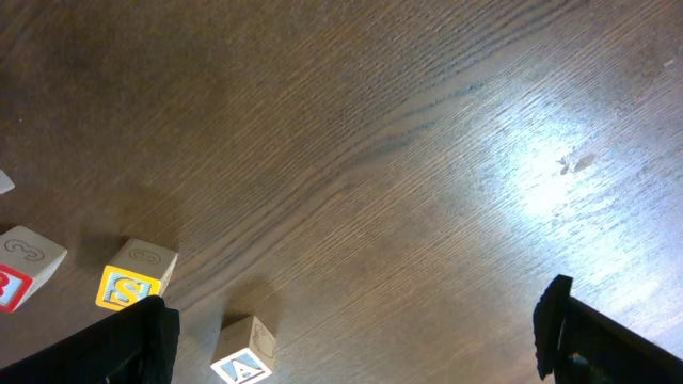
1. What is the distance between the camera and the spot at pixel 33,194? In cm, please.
19.9 centimetres from the camera.
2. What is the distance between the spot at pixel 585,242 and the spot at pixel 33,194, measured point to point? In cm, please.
~36.6 centimetres
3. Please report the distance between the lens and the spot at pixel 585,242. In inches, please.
Somewhere near 10.0 inches.
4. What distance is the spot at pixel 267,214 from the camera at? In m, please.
It's roughly 0.219 metres from the lens.
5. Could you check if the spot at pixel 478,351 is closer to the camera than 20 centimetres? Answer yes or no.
No.
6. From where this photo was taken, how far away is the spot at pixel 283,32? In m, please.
I'd say 0.181 metres.
